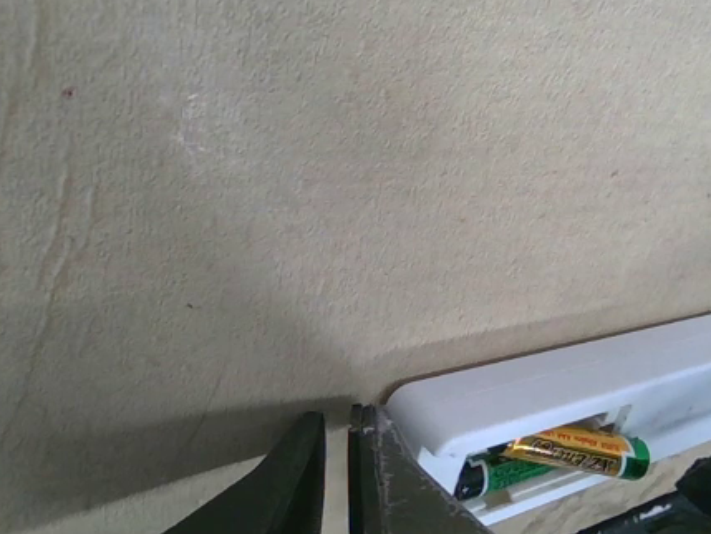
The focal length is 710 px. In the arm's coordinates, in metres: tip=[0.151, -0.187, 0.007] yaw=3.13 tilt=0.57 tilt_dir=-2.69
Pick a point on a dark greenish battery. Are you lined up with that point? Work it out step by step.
Dark greenish battery: at (493, 473)
Going straight down, the gripper lands at: (338, 405)
Offset right in the picture ≈ 0.031 m
Offset up in the picture ≈ -0.022 m
Picture right, in the arm's axes = (cos(yaw), sin(yaw)) = (cos(3.13), sin(3.13)) = (-1.000, 0.012)
Picture up, in the arm's axes = (-sin(yaw), cos(yaw)) = (-0.012, -1.000)
Move = offset right × picture right + offset up × picture up = 0.031 × (-1.000, 0.012) + (-0.022) × (-0.012, -1.000) = (-0.031, 0.022) m
Goal = tip + move = (0.151, -0.187) + (-0.031, 0.022) = (0.120, -0.165) m
Length of the move = √((-0.031)² + 0.022²) = 0.038 m
Lined up (within 0.02 m)? 0.038 ≥ 0.02, so no
